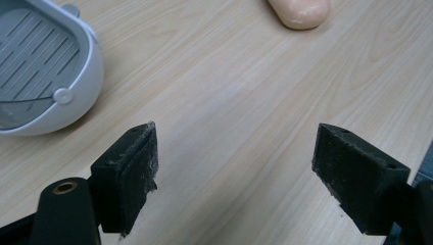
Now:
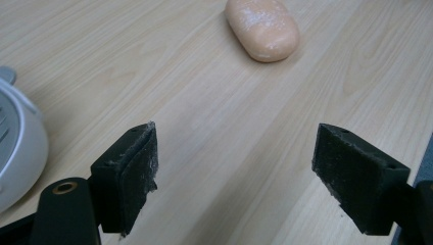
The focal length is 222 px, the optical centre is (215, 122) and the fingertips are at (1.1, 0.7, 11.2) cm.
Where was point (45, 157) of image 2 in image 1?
[99, 88]
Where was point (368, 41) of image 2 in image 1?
[393, 18]
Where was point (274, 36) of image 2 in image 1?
[308, 3]
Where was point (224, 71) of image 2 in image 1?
[257, 36]
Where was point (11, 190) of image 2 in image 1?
[76, 104]
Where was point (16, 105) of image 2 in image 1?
[86, 33]
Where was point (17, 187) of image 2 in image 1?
[81, 102]
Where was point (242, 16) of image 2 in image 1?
out of view
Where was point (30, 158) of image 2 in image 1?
[93, 79]
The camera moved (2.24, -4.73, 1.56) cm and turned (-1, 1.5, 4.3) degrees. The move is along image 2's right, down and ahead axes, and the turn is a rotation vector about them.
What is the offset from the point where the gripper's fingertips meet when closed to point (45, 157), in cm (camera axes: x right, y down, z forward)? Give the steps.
Match in image 1: (99, 88)
Lens distortion: small
With the camera's turn undone = (99, 88) rotated by (1, -1.5, -4.3) degrees = (89, 93)
Parallax in y = 93 - 157 = -64 px
Pixels from centre = 93 - 122 = -29 px
Depth = (focal length * move down - pixels from centre * move ahead) / parallax = (222 * (-4.73) - (-29) * 1.56) / (-64) = (-1050.06 - (-45.24)) / (-64) = -1004.82 / (-64) = 15.7 cm
Right of the camera ~ -12.2 cm
Down from the camera ~ 2.5 cm
Offset = (right, down, depth) - fingertips = (-12.2, 2.5, 15.7) - (1.1, 0.7, 11.2) = (-13.3, 1.8, 4.5) cm
Between the fingers? no
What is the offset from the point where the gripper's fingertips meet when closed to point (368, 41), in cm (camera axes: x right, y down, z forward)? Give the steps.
Match in image 1: (393, 18)
Lens distortion: small
With the camera's turn undone = (393, 18) rotated by (1, -1.5, -4.3) degrees = (377, 3)
Parallax in y = 3 - 41 = -38 px
Pixels from centre = 3 - 122 = -119 px
Depth = (focal length * move down - pixels from centre * move ahead) / parallax = (222 * (-4.73) - (-119) * 1.56) / (-38) = (-1050.06 - (-185.64)) / (-38) = -864.42 / (-38) = 22.7 cm
Right of the camera ~ 15.8 cm
Down from the camera ~ -8.4 cm
Offset = (right, down, depth) - fingertips = (15.8, -8.4, 22.7) - (1.1, 0.7, 11.2) = (14.7, -9.1, 11.5) cm
Between the fingers? no
